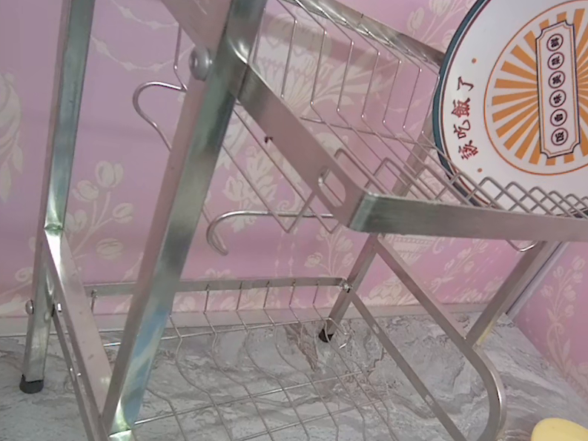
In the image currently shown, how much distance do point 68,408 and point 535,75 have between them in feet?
1.481

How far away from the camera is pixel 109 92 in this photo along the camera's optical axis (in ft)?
1.417

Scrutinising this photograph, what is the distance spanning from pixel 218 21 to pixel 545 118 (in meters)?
0.296

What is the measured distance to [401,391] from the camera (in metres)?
0.589

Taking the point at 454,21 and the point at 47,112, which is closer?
the point at 47,112

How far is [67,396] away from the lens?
1.433ft

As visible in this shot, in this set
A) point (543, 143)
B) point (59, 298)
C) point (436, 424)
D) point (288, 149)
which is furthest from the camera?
point (436, 424)

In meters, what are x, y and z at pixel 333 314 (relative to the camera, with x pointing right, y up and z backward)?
(0.051, -0.108, -0.598)

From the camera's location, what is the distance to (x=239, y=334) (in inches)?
22.47

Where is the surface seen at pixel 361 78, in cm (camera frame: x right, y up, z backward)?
(7.2, 12.9, -51.4)

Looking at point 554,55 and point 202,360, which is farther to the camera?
point 202,360

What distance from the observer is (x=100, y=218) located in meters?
0.488

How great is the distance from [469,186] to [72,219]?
343mm

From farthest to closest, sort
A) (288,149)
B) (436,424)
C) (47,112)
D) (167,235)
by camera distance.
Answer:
(436,424) → (47,112) → (167,235) → (288,149)

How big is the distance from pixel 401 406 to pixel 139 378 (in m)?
0.411

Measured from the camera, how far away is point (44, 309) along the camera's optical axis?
398 millimetres

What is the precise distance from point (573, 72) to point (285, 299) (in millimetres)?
397

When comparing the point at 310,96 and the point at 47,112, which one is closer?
the point at 47,112

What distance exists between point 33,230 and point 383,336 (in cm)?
33.8

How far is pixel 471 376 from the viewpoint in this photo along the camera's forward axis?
2.202ft

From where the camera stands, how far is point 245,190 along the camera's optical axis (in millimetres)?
532

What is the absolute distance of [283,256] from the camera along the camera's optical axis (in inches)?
23.73

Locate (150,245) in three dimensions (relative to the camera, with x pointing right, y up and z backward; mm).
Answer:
(-54, -11, -207)
